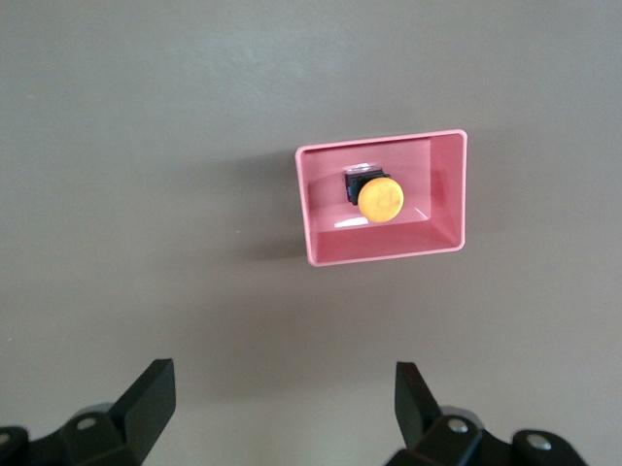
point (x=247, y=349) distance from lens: 45.3 centimeters
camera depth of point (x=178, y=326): 43.9 centimeters
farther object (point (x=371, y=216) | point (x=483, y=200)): point (x=483, y=200)
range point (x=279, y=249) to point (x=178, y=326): 15.5 centimeters
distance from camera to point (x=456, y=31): 35.0 centimeters
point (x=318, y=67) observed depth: 35.6 centimeters
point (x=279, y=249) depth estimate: 41.3 centimeters
